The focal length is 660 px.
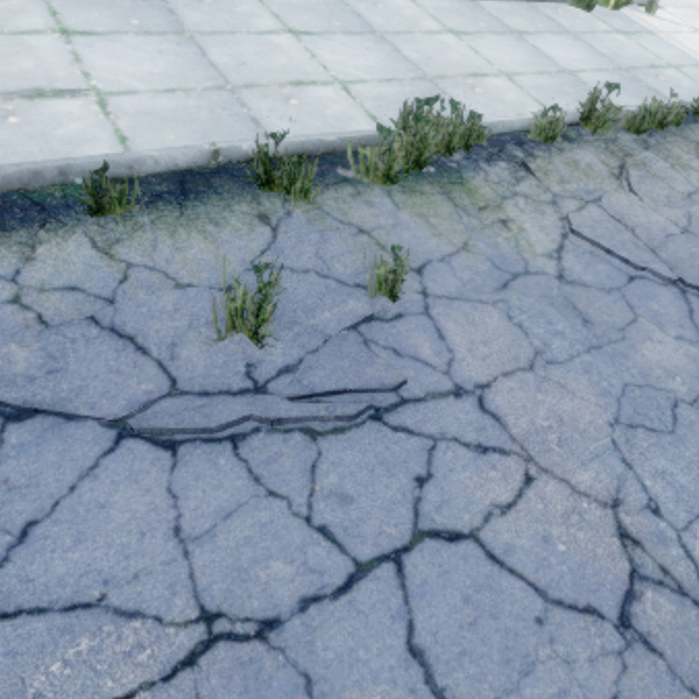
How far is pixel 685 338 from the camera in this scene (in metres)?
4.22

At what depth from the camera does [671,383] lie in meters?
3.90

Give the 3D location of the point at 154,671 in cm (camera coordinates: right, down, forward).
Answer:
(-65, 111, 258)

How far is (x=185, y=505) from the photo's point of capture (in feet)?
9.84

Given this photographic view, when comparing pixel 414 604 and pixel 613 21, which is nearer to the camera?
pixel 414 604

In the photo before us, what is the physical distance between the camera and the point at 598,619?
9.41 feet

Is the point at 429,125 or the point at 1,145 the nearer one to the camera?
the point at 1,145

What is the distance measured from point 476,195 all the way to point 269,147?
1586 millimetres

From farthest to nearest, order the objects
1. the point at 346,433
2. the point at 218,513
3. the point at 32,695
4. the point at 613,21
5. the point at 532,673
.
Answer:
the point at 613,21, the point at 346,433, the point at 218,513, the point at 532,673, the point at 32,695

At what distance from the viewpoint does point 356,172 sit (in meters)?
4.82

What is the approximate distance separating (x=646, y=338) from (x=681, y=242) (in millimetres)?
1392

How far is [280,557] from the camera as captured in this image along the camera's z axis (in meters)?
2.90

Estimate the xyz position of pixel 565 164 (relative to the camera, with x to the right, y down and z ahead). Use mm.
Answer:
(1907, -1633, 5475)

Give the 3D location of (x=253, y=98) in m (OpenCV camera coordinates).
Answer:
(-0.76, -2.07, 5.41)

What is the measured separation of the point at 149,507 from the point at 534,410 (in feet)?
6.43

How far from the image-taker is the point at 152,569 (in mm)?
2807

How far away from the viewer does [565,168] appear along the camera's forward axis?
17.9ft

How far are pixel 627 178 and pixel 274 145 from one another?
3094 mm

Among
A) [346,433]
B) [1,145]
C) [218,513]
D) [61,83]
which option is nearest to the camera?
[218,513]

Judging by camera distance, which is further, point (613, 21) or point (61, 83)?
point (613, 21)

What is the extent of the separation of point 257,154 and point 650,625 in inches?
136

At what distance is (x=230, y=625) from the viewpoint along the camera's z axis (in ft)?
8.86

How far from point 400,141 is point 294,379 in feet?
6.62
